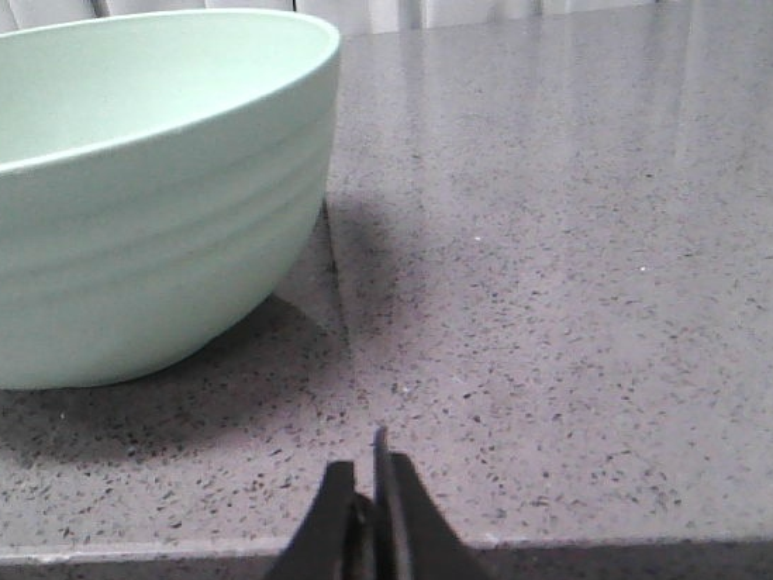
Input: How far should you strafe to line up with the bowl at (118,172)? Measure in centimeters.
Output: 5.7 centimeters left
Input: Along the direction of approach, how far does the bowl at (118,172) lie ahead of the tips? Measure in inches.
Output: 2.4 inches
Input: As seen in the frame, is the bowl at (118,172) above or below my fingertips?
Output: above
